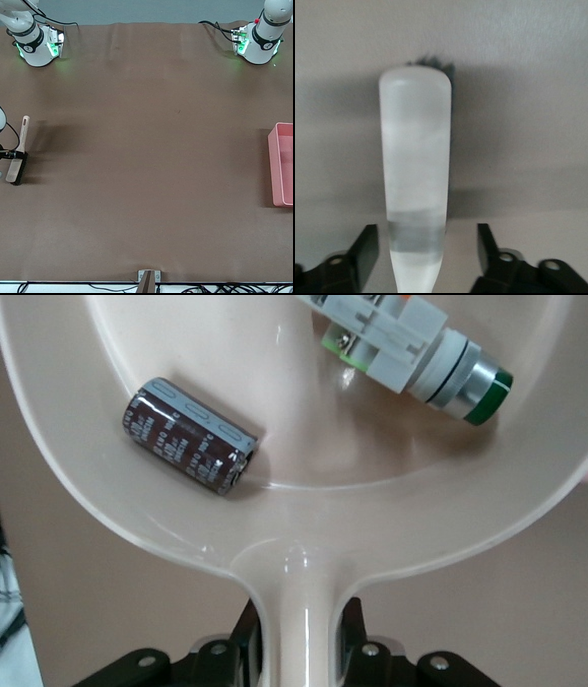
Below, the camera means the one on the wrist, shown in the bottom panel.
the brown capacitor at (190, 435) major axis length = 0.062 meters.
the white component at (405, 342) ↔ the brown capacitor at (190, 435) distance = 0.110 meters.
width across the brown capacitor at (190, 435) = 0.034 meters.
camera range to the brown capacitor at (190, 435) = 0.189 meters.
